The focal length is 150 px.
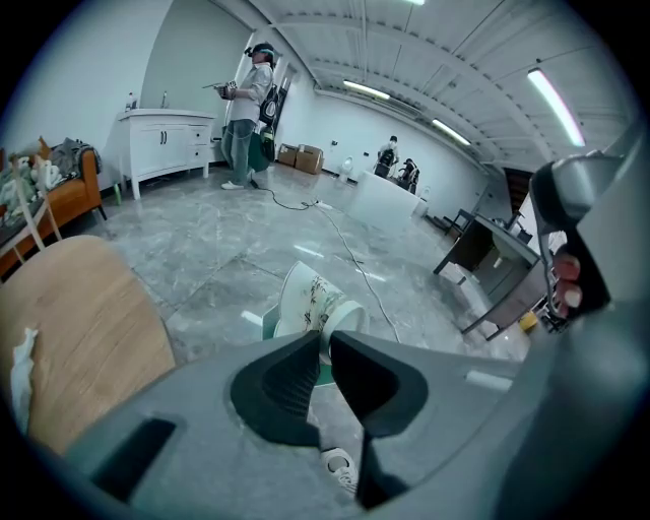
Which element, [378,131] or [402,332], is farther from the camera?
[378,131]

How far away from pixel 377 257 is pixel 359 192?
887 millimetres

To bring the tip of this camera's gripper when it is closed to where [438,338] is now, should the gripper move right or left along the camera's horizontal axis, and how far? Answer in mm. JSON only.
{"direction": "right", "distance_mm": 713}

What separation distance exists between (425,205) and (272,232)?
5309mm

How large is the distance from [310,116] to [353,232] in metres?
5.036

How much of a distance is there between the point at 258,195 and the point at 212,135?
64.64 inches

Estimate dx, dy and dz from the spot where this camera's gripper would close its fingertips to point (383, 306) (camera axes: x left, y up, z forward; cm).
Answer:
(-34.9, -26.2, 75.5)

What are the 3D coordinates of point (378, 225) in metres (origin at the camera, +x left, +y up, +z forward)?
(-0.702, 0.365, 1.910)

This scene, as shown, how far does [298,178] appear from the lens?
2.839 meters

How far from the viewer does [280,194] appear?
178.5cm

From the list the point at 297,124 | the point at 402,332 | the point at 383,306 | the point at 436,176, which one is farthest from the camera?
the point at 436,176

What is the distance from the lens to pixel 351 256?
3.891 ft

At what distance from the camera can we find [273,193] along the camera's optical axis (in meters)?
1.754

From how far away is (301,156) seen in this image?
140.93 inches

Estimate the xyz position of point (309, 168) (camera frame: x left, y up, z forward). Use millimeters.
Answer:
(390, 2256, 3704)

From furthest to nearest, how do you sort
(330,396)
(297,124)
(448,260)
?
(297,124)
(448,260)
(330,396)

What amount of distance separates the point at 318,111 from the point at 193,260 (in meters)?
5.732

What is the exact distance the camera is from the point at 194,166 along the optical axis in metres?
1.333

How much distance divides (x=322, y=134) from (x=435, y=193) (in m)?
4.382

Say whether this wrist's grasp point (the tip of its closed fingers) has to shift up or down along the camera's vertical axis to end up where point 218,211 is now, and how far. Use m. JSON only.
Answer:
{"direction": "up", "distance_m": 0.398}

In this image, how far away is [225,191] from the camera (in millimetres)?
1418

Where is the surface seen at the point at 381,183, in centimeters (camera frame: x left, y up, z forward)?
(-66.1, 82.0, 162.4)

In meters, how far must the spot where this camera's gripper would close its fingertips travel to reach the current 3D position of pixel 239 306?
0.629

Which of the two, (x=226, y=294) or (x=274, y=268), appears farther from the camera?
(x=274, y=268)

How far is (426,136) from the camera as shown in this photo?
11.969 ft

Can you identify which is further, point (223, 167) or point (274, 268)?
point (223, 167)

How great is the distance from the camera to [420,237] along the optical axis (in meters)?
2.421
